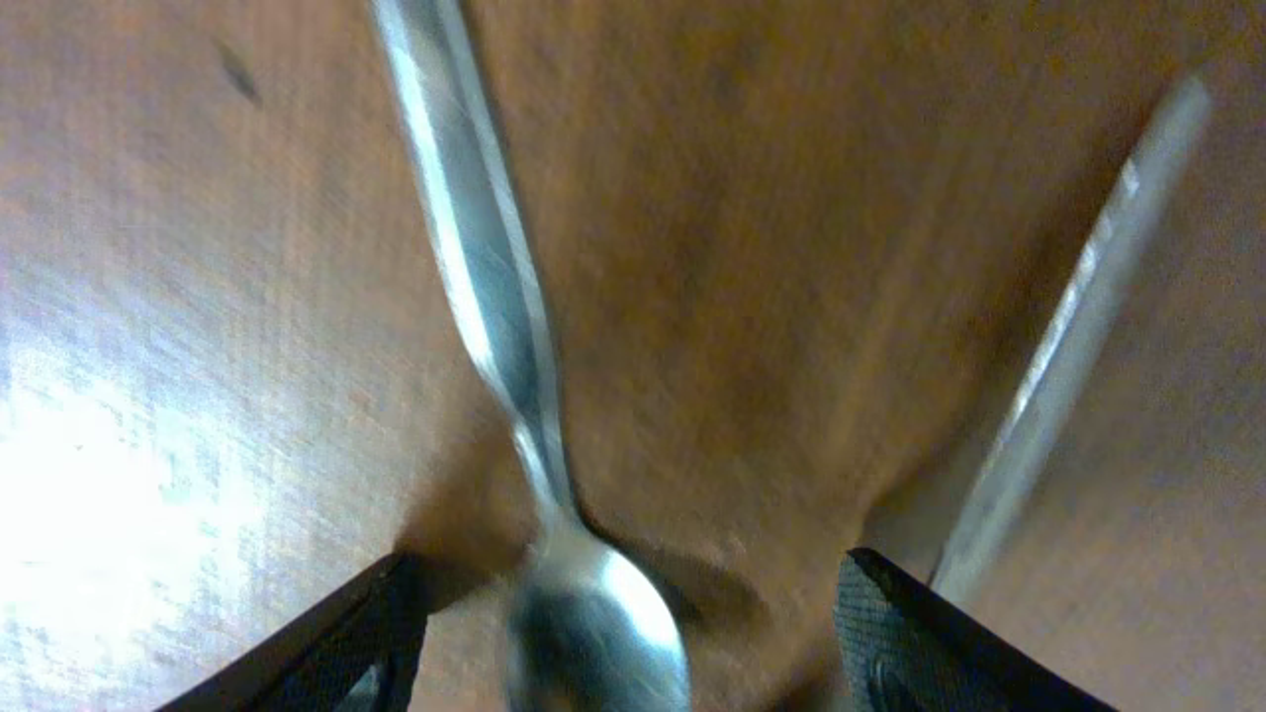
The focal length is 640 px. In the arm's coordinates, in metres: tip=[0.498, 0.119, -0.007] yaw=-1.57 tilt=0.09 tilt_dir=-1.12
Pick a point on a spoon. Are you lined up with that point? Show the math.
Spoon: pixel (596, 655)
Spot straight below the gripper: (627, 571)
Offset right in the image ≈ -0.005 m
Offset up in the image ≈ -0.017 m
Image right, in the arm's axes = (cos(yaw), sin(yaw)) = (cos(-1.57), sin(-1.57)) = (0.001, -1.000)
Image up, in the arm's axes = (-sin(yaw), cos(yaw)) = (1.000, 0.001)
Move = offset right * image right + offset up * image up = -0.005 * (0.001, -1.000) + (-0.017) * (1.000, 0.001) = (-0.017, 0.005) m
New position = tip + move = (0.498, 0.119) + (-0.017, 0.005) = (0.481, 0.124) m
Distance to move = sqrt((-0.017)^2 + 0.005^2) = 0.018 m
Lined up (within 0.02 m)? 0.018 < 0.02, so yes
